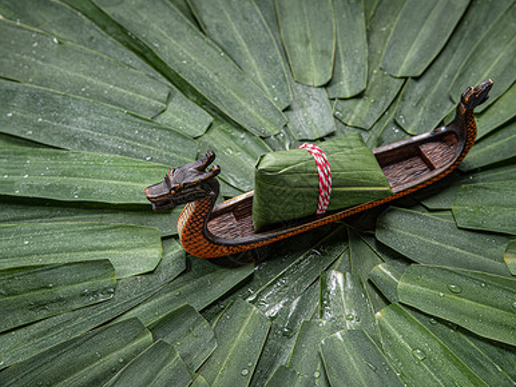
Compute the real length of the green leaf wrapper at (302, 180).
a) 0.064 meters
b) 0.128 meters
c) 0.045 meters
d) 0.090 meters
d
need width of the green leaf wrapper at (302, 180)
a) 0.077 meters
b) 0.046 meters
b
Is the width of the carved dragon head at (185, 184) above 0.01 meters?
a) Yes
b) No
a
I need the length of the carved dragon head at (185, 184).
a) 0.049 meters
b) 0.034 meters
a
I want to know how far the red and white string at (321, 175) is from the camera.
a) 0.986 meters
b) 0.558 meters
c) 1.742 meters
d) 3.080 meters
b
